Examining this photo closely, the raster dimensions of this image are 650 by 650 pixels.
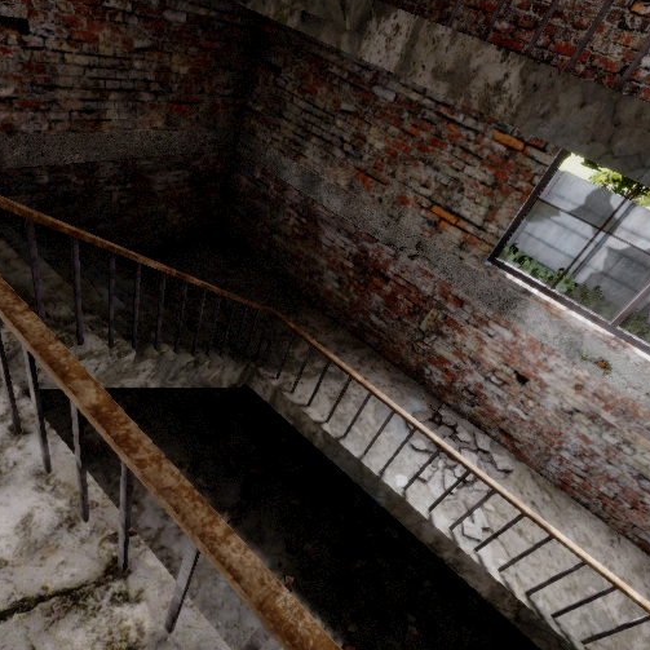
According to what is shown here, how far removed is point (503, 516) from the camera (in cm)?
436

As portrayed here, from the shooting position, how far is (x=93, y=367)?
8.45 feet

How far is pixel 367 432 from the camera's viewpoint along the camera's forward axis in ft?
15.0

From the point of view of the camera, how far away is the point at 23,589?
133 cm

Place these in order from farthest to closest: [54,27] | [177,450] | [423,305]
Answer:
[177,450], [423,305], [54,27]

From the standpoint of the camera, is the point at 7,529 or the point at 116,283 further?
the point at 116,283

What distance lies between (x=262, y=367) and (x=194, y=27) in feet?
12.3

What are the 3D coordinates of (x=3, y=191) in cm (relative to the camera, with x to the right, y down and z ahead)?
(-304, -126, 372)

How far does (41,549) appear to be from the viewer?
1427mm

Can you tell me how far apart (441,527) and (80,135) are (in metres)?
5.21

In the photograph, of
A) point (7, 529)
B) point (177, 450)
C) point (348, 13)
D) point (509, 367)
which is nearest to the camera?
point (7, 529)

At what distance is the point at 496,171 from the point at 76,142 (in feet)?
13.6

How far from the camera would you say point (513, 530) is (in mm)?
4267

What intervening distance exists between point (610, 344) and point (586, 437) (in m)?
1.09

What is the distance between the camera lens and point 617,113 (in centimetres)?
220

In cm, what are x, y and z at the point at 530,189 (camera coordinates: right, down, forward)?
(190, -127, 395)

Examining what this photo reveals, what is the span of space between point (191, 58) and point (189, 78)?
196mm

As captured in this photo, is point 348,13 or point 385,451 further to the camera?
point 385,451

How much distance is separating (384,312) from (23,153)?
419cm

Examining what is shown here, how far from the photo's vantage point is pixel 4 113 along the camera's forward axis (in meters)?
3.37

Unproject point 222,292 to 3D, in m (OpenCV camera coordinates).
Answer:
(-0.86, -0.27, 3.42)

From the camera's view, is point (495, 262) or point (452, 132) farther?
point (495, 262)

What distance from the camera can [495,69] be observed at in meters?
2.41
